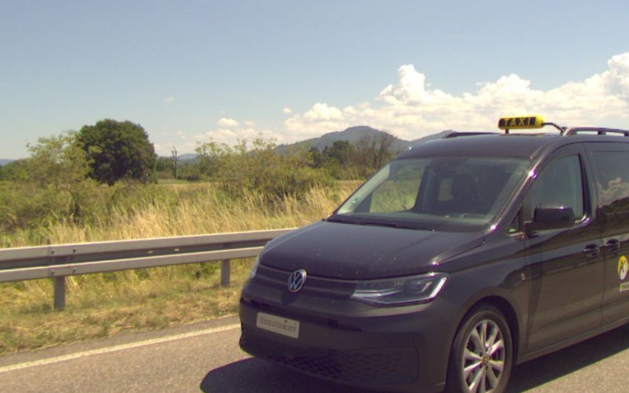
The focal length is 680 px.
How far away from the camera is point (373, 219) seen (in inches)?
210

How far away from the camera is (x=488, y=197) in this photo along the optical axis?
20.9 ft

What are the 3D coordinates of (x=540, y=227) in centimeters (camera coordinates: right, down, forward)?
(158, 21, 487)

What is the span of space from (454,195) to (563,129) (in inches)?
44.9

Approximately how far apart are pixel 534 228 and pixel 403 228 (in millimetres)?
873

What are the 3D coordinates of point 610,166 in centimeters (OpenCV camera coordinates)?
(234, -24, 551)

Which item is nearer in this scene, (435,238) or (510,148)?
(435,238)

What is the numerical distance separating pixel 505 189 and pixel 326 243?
2799 mm

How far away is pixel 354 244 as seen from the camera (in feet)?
15.9

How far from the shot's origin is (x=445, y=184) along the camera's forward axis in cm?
655

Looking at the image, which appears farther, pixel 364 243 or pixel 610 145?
pixel 610 145

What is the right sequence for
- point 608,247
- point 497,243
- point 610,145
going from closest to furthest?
1. point 497,243
2. point 608,247
3. point 610,145

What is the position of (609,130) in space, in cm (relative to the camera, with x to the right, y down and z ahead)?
(257, -56, 604)

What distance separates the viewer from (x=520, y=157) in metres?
5.42

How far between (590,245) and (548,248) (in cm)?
57

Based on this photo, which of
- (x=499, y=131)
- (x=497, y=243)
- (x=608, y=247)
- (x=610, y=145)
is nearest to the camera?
(x=497, y=243)

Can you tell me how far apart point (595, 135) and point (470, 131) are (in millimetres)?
1261

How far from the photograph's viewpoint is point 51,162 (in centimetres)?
2749

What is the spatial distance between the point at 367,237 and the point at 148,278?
18.5 feet

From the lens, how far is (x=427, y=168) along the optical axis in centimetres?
599

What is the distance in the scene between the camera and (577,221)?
485 centimetres

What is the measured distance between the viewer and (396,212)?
5750 mm

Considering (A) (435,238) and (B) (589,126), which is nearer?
(A) (435,238)
